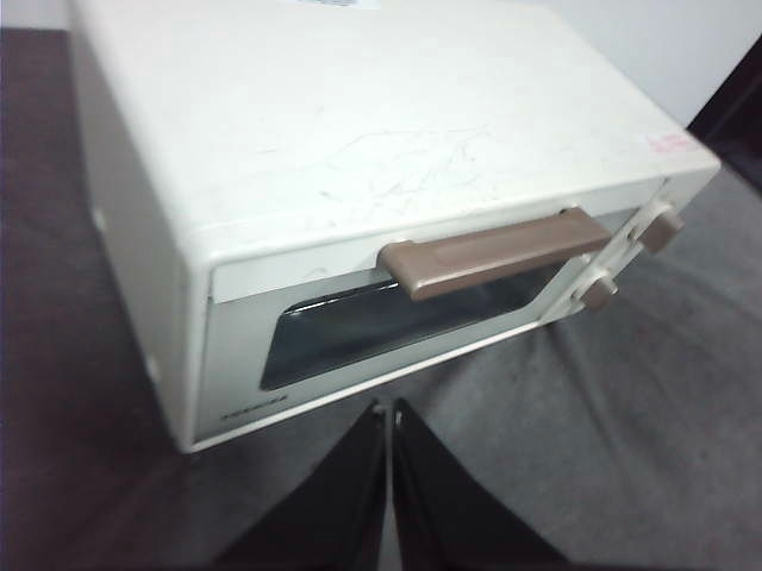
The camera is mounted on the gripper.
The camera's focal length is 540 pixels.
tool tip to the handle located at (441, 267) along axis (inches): 4
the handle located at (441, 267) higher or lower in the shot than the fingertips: higher
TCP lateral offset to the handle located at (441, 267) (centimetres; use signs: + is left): -2
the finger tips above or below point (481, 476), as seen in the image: above
